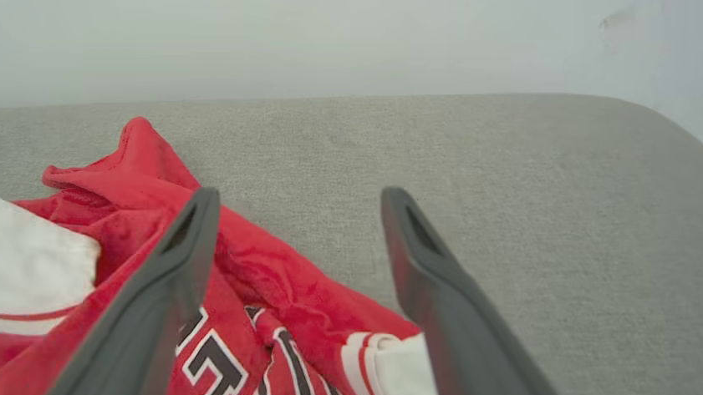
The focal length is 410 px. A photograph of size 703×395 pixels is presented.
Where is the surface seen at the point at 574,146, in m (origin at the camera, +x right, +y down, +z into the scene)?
(0.192, -0.045, 0.377)

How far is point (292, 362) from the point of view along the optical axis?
0.180 meters

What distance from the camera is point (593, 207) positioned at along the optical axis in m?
0.313

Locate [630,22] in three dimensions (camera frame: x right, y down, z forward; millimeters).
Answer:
(379, -239, 584)

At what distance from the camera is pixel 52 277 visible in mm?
187

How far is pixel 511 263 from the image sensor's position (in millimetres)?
269

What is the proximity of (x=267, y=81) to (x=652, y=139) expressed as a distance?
467mm

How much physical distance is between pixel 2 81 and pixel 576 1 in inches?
33.79

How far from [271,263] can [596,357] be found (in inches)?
6.87

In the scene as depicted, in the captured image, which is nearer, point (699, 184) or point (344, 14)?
point (699, 184)

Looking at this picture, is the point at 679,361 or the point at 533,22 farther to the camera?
the point at 533,22

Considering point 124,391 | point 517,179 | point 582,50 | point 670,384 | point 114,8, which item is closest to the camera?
point 124,391

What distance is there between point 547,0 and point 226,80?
45.6 cm

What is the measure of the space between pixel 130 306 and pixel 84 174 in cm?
24.2

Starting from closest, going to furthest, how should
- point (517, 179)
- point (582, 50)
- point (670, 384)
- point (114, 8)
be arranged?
1. point (670, 384)
2. point (517, 179)
3. point (114, 8)
4. point (582, 50)

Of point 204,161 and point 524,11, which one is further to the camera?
point 524,11

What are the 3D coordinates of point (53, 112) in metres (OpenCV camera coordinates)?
(-0.344, -0.098, 0.421)

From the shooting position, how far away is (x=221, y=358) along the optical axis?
0.597ft

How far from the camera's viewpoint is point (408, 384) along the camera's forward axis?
0.158m

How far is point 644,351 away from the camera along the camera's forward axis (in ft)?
0.760

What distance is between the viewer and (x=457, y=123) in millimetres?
399

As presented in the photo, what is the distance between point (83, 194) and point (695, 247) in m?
0.410

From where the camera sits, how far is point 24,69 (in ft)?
1.832
